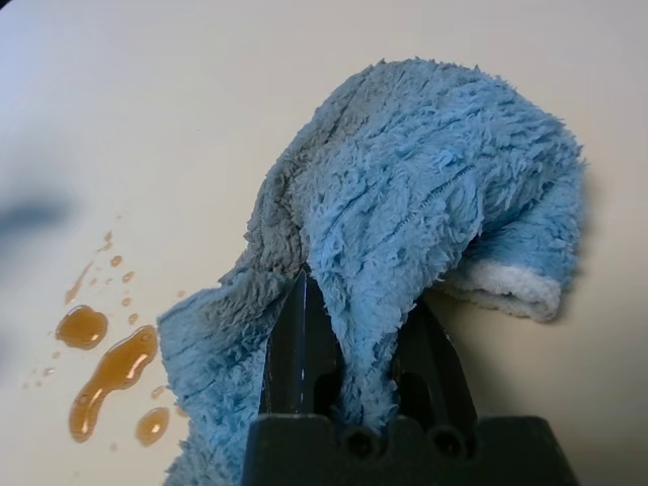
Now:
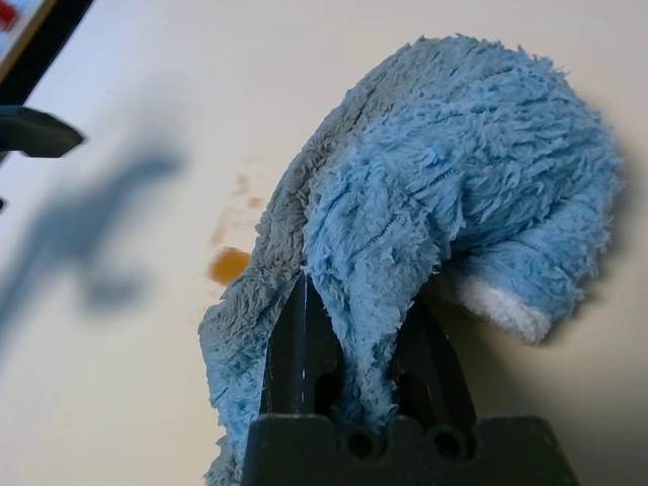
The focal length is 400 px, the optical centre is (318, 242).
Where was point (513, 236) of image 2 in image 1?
moved
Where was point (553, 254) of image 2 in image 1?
moved
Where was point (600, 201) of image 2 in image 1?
moved
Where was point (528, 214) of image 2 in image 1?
moved
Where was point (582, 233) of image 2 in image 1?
moved
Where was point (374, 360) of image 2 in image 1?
moved
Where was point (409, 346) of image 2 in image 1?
on the gripper
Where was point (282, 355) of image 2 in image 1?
on the gripper
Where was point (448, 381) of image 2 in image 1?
on the gripper
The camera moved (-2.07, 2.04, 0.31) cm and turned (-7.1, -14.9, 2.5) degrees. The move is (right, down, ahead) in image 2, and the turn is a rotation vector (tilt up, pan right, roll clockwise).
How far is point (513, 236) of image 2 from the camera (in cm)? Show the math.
In image 1: it moved, so can't triangulate
Depth by eye ≈ 9.9 cm
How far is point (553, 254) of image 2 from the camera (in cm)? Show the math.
In image 1: it moved, so can't triangulate
Depth by eye ≈ 9.5 cm
